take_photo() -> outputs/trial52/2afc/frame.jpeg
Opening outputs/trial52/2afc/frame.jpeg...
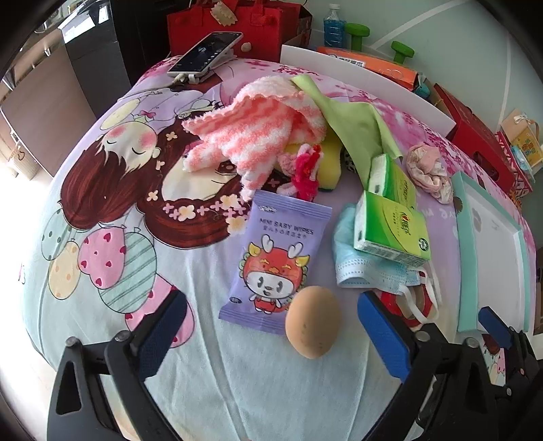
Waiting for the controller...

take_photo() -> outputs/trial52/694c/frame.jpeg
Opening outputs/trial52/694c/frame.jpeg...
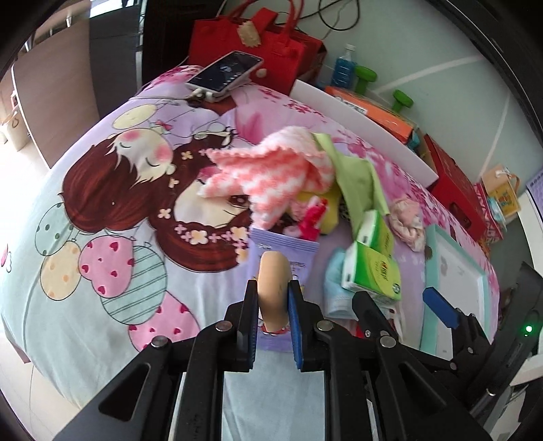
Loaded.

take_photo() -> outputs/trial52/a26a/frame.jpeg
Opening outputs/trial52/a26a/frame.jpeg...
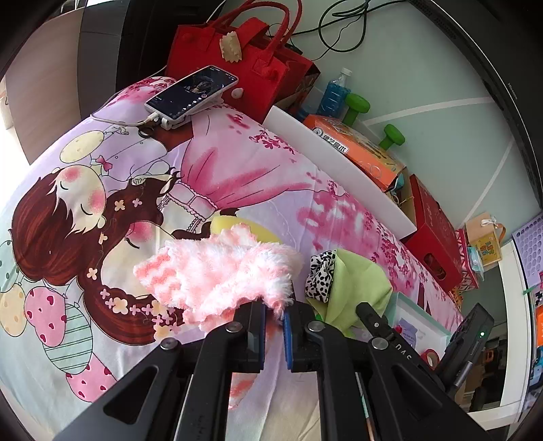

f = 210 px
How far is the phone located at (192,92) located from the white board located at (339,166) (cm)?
30.3 centimetres.
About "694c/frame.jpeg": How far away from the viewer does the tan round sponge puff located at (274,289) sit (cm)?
11.1 centimetres.
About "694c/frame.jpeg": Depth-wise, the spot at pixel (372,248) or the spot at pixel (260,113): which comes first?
The spot at pixel (372,248).
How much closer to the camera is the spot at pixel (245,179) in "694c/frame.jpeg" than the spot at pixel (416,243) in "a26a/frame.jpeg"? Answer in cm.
27.7 centimetres.
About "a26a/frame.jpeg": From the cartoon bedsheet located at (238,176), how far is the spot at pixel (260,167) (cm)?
4.4 centimetres.
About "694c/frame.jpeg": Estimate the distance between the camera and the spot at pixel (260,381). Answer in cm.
14.8 centimetres.
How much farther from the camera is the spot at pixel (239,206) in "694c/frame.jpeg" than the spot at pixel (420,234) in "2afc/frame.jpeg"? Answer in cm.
8.3 centimetres.
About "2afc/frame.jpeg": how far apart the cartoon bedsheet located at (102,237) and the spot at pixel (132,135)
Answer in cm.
12.8 centimetres.
